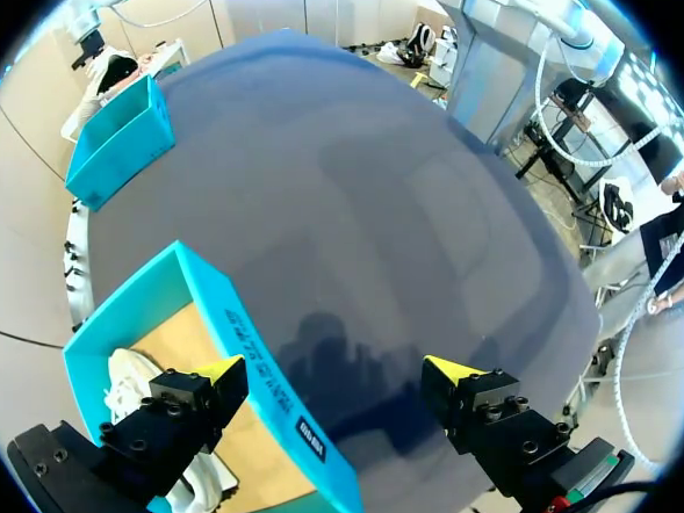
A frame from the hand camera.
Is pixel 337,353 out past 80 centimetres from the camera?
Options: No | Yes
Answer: No
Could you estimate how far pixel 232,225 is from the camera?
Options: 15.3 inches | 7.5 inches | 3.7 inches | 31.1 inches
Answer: 15.3 inches
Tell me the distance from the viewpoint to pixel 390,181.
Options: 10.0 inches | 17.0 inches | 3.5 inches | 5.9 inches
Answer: 17.0 inches
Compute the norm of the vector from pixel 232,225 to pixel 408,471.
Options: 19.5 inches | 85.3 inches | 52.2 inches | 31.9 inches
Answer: 19.5 inches
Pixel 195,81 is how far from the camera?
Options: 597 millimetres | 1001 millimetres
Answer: 597 millimetres
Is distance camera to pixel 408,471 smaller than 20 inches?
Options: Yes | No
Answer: Yes
